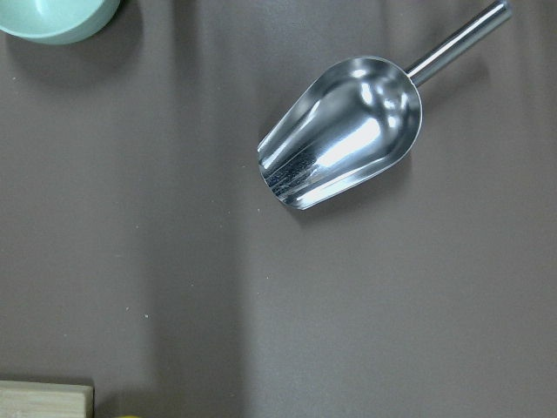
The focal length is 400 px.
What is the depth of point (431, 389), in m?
0.37
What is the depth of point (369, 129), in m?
0.35
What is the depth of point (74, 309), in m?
0.38
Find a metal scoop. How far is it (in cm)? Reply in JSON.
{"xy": [352, 125], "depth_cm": 35.2}
